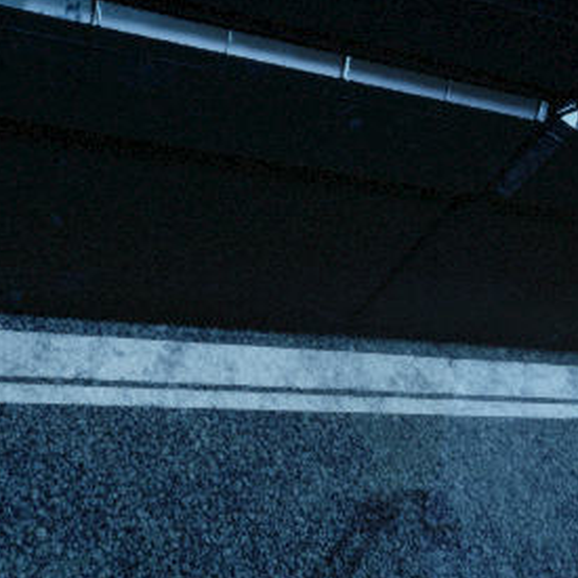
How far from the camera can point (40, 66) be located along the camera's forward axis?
3645 millimetres

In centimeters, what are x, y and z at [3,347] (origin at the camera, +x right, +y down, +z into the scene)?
(-248, 51, 546)

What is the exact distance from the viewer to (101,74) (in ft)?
12.4

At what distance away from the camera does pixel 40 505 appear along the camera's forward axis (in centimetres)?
480

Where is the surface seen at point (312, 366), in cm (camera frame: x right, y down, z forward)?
(18, 81, 685)

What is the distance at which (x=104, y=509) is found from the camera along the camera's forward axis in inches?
197

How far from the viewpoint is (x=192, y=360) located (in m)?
6.25

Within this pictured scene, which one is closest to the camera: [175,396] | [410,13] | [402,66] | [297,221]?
[410,13]

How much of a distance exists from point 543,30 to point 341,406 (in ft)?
12.0

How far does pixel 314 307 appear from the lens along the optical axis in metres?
6.65

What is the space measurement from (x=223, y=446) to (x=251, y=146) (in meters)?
2.70

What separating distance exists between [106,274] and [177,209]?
94 cm

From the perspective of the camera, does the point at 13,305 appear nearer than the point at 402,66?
No

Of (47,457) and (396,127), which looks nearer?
(396,127)

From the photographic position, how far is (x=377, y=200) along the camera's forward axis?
557cm

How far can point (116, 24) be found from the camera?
11.8ft

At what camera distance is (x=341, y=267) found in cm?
621

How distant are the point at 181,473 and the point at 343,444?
169cm

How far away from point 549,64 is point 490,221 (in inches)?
69.8

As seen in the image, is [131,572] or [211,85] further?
[131,572]

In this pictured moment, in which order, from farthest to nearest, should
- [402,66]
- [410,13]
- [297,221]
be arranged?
[297,221] > [402,66] > [410,13]

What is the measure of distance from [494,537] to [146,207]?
4496 millimetres

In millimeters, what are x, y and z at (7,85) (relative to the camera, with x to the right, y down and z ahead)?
(-1592, -1133, 3678)
